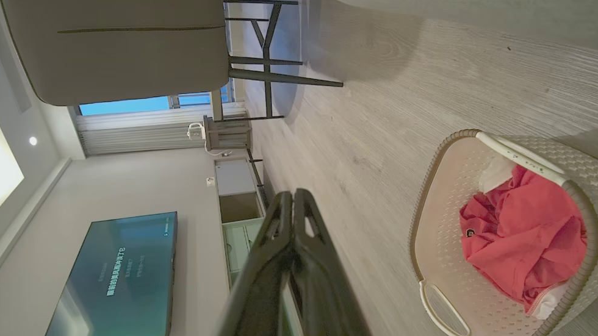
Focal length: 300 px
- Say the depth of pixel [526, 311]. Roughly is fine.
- It's 44 cm away.
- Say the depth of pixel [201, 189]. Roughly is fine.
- It's 305 cm away.
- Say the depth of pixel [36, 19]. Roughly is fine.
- It's 65 cm away.
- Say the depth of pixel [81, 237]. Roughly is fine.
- It's 247 cm away.
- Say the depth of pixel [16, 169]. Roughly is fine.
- It's 272 cm away.
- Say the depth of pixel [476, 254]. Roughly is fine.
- It's 48 cm away.
